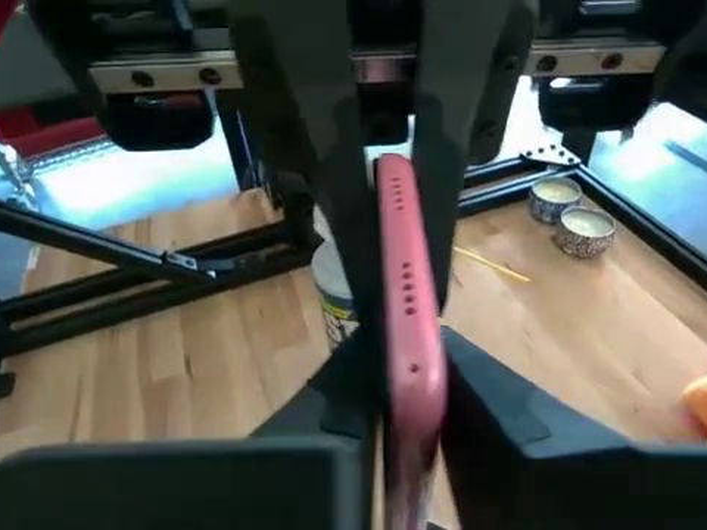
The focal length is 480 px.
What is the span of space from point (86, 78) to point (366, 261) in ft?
0.357

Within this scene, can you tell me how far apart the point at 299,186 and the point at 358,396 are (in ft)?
1.445

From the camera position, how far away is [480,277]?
21.12 inches

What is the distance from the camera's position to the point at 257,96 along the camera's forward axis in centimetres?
13.9

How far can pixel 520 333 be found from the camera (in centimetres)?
47.5

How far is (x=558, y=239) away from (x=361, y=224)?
0.507 metres

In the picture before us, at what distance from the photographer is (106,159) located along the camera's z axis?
6.825ft

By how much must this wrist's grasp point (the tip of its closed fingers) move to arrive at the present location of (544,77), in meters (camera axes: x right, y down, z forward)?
(0.050, -0.082, 0.049)

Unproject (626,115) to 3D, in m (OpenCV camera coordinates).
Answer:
(0.095, -0.052, 0.161)

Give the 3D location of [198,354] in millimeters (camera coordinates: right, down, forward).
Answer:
(-159, 92, 495)

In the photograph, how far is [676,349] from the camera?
444 mm

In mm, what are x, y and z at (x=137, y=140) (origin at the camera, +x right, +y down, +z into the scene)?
(-76, -44, 170)

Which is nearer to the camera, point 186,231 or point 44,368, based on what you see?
point 44,368

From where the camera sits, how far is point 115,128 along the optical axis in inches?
6.49

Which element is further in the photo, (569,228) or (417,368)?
(569,228)

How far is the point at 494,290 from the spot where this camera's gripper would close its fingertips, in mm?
435

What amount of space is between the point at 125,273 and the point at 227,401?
0.221m

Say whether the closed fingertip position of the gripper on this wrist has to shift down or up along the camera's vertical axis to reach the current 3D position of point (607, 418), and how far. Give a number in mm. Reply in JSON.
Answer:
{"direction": "down", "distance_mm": 115}

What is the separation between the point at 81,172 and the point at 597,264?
2.108 meters

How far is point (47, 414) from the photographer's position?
1.501 ft

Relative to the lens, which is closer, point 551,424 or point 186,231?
point 551,424

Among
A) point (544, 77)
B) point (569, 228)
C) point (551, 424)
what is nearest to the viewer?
point (551, 424)

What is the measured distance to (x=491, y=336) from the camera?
1.561 ft

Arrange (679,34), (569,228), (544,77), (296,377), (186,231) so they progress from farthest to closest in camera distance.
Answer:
1. (186,231)
2. (569,228)
3. (296,377)
4. (544,77)
5. (679,34)

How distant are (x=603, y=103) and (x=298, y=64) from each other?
11.4 centimetres

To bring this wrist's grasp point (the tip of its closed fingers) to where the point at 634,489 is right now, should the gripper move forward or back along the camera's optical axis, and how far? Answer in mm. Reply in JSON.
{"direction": "back", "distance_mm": 71}

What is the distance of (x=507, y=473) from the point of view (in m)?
0.061
